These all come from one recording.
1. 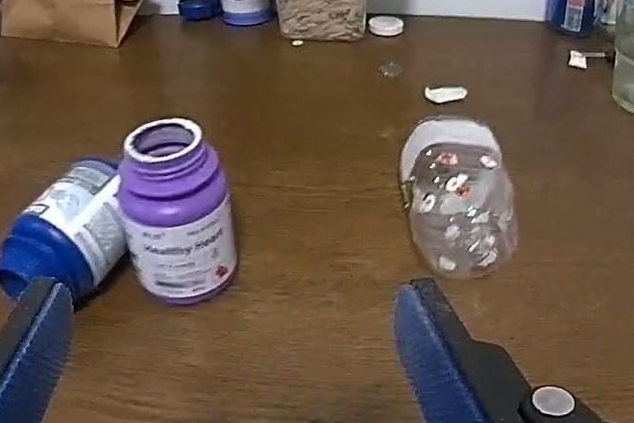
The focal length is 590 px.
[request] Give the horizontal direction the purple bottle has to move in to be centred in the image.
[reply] Right
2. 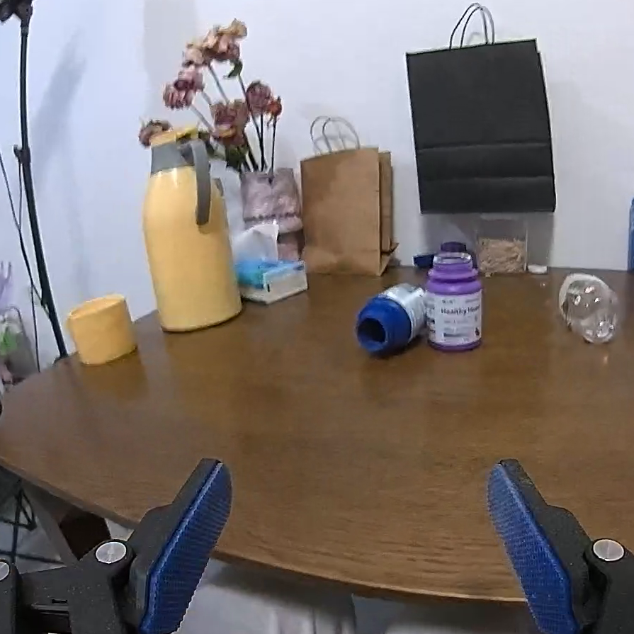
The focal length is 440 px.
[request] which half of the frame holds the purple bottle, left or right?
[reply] Right
